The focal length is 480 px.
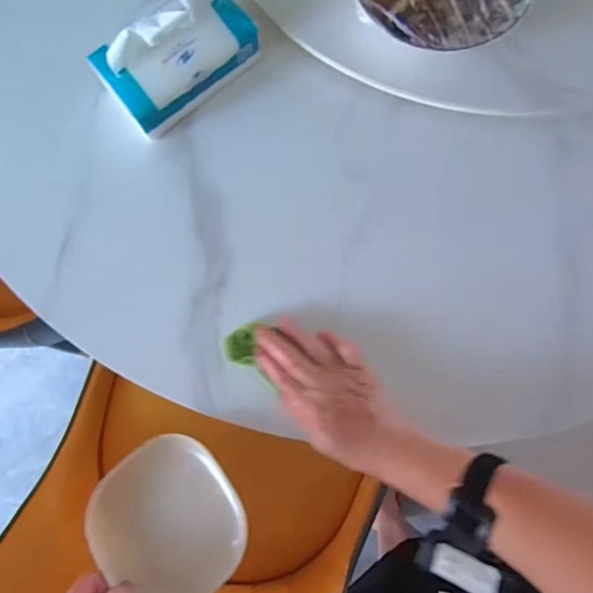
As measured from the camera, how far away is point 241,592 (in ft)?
2.43

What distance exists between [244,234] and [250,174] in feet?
0.22

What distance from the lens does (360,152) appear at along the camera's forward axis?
516 mm

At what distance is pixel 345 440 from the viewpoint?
430 mm

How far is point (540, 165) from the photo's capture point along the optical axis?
0.50 metres

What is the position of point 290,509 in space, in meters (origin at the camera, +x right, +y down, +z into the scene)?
(-0.011, 0.361, 0.812)

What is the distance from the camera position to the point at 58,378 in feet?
4.22

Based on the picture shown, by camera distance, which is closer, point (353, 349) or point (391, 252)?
point (353, 349)

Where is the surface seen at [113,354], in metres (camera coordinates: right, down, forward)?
(-0.202, 0.063, 0.522)

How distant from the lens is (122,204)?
1.737 feet

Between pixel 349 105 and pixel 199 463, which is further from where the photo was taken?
pixel 349 105

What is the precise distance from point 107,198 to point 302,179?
0.723 ft

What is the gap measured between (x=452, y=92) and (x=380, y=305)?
0.24m

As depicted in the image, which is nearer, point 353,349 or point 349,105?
point 353,349

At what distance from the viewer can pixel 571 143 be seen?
0.51m

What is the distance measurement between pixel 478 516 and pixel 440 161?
0.34m

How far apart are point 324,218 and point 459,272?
0.500 feet

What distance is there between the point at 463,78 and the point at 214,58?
25.8 centimetres

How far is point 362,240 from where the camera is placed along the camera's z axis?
51.2cm

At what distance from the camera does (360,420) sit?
433mm

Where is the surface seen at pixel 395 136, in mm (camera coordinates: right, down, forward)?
(106, -172, 514)
